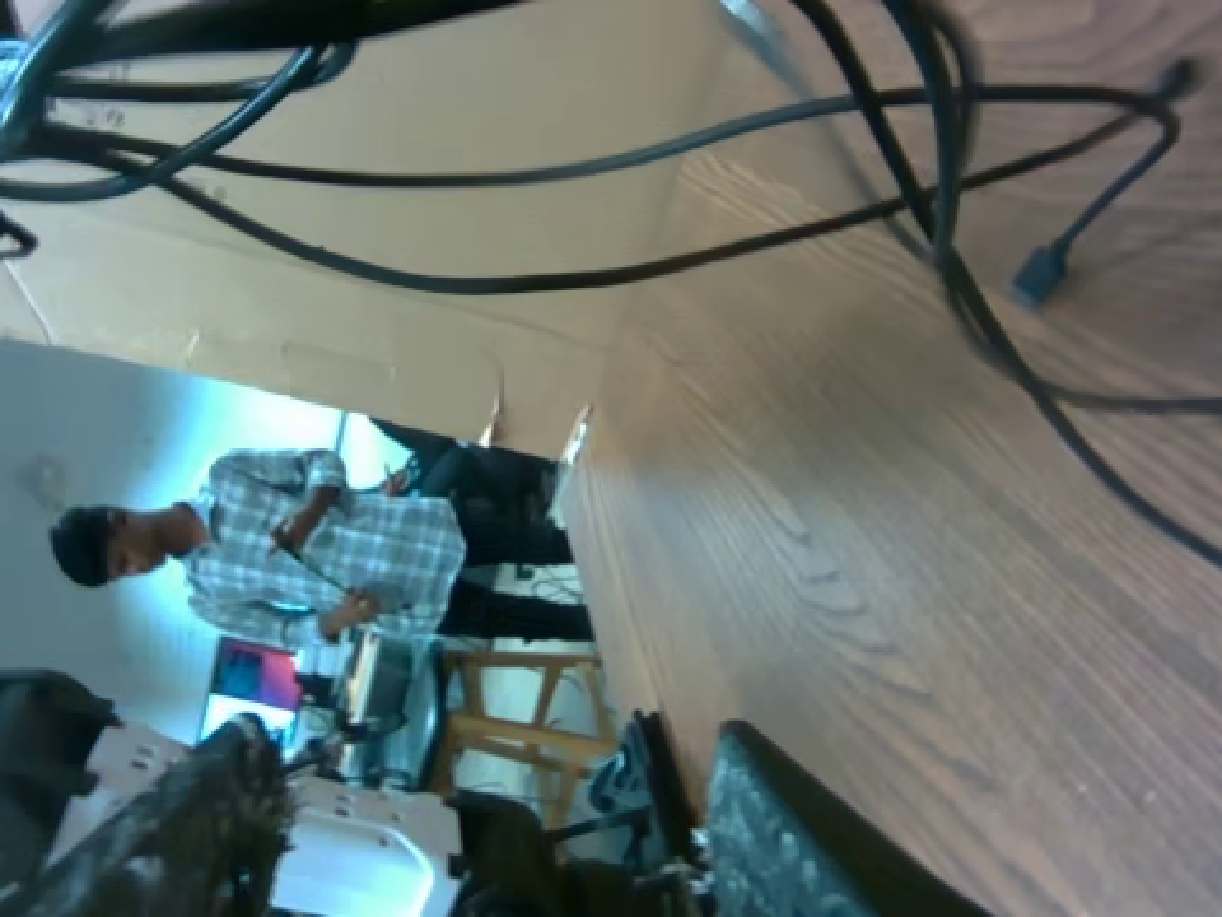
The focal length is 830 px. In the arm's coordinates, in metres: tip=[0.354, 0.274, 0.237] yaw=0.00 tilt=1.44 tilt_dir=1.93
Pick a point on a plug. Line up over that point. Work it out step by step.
Plug: at (1042, 271)
Spot straight below the gripper: right of the picture
Offset right in the picture: about -0.022 m
Offset up in the picture: about 0.261 m
Picture right, in the arm's axes = (cos(yaw), sin(yaw)) = (cos(0.00), sin(0.00)) = (1.000, 0.000)
Picture up, in the arm's axes = (-sin(yaw), cos(yaw)) = (0.000, 1.000)
Move = offset right * picture right + offset up * picture up = -0.022 * (1.000, 0.000) + 0.261 * (0.000, 1.000) = (-0.022, 0.261) m
Goal = tip + move = (0.354, 0.274) + (-0.022, 0.261) = (0.332, 0.535) m
Length of the move = sqrt((-0.022)^2 + 0.261^2) = 0.262 m
Lined up to begin with (within 0.02 m)? 0.262 >= 0.02, so no
